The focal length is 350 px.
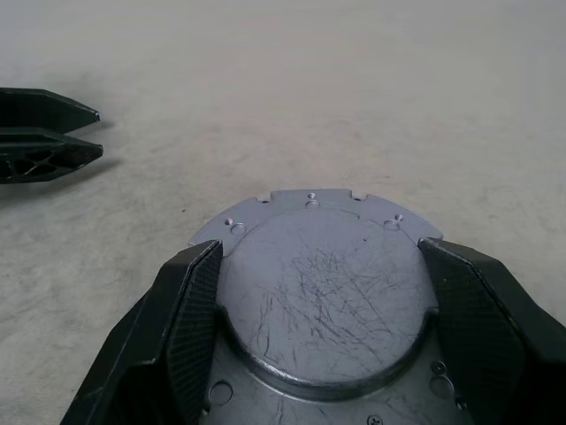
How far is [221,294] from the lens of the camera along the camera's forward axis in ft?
0.30

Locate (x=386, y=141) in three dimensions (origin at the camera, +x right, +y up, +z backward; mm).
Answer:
(59, 39, -192)

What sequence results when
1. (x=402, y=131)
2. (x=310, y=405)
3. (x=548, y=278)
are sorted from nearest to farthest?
(x=310, y=405), (x=548, y=278), (x=402, y=131)

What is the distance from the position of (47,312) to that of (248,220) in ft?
0.26

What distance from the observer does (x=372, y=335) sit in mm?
83

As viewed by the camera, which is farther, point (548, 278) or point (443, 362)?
point (548, 278)

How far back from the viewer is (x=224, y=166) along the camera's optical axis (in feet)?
0.60

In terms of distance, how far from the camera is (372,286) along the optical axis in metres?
0.09

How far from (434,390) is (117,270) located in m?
0.11

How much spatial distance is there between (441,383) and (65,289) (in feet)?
0.41

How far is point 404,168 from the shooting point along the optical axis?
0.576ft

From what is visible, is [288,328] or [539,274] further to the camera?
[539,274]

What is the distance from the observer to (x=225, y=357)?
8.4 cm

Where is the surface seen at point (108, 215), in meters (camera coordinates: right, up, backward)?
(-0.077, -0.002, -0.158)

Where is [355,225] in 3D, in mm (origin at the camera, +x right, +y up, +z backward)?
(24, -4, -109)

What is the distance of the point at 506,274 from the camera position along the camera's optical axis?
71mm

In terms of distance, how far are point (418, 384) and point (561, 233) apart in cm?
11.0

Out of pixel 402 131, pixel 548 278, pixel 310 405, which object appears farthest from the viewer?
pixel 402 131

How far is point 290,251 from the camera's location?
0.10 metres

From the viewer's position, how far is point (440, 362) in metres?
0.08

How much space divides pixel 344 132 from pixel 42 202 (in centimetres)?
16.1

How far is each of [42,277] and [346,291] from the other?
0.380 ft

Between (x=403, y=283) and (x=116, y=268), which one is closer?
(x=403, y=283)
